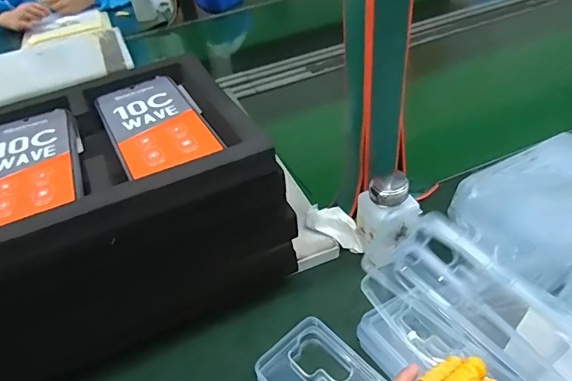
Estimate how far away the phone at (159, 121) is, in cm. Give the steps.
Opposite edges: (111, 141), (199, 110)
Real size across the line of sight ~ 8.3 cm
Size in pixels = sqrt((199 - 111)**2 + (141 - 110)**2) = 93 px
Focal length ~ 430 px
Distance from the camera = focal length * real size / size in pixels = 430 * 8.3 / 93 = 38.4 cm
